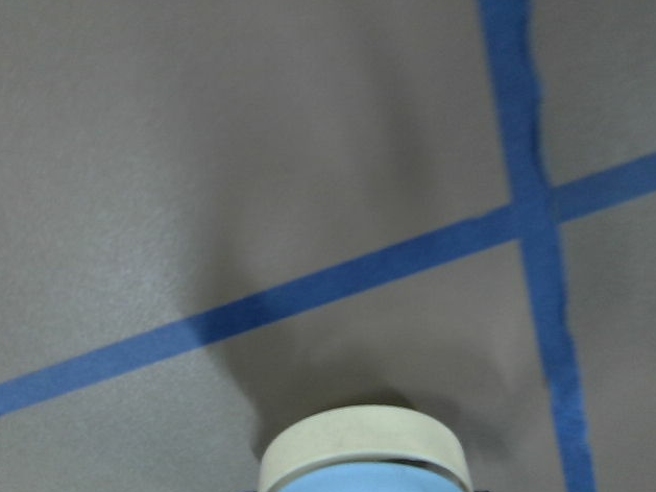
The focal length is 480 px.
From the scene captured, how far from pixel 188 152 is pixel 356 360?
0.08 meters

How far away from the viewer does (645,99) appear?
0.12 meters

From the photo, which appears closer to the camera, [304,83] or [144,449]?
[304,83]

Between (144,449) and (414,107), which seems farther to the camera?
(144,449)

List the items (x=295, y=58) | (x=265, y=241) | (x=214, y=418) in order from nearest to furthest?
(x=295, y=58) < (x=265, y=241) < (x=214, y=418)

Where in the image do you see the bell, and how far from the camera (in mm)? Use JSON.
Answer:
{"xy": [362, 457], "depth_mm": 126}

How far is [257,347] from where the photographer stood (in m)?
0.15

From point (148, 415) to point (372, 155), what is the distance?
4.53 inches

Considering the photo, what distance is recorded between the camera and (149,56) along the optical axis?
0.11m

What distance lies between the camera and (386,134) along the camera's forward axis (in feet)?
0.40

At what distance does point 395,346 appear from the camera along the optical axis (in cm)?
15.3

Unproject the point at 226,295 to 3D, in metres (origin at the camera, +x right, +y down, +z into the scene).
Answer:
(-0.030, 0.015, 0.143)

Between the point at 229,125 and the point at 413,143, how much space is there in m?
0.05

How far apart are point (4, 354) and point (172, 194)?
79mm

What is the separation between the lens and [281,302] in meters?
0.14

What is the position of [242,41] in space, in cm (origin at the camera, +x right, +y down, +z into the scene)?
(-2.0, -4.7, 11.2)

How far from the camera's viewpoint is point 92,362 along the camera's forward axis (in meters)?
0.15

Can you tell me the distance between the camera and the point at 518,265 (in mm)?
143
